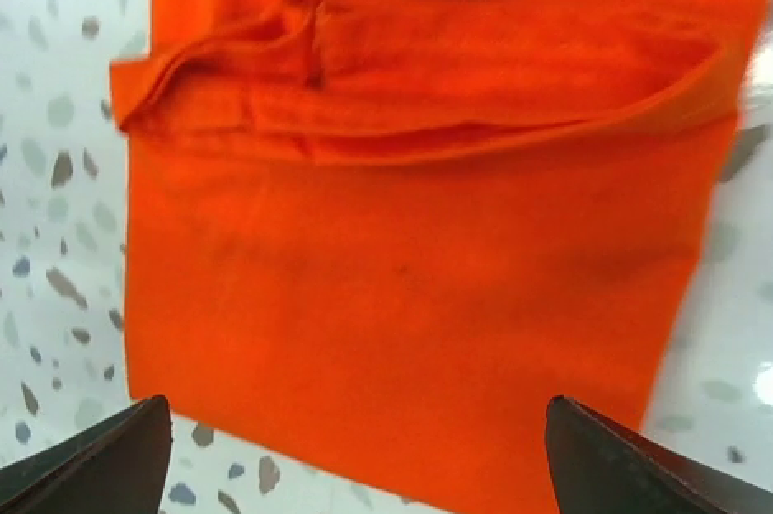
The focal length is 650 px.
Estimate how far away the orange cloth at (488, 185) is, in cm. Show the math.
True size ≈ 20.8 cm
Opposite edges: (112, 76), (697, 246)
Apparent size = √((697 - 112)² + (246 - 76)²) = 609 px
Depth = focal length · true size / apparent size = 650 · 20.8 / 609 = 22.2 cm
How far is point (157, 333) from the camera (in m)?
0.287
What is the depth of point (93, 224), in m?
0.315
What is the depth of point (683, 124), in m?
0.181
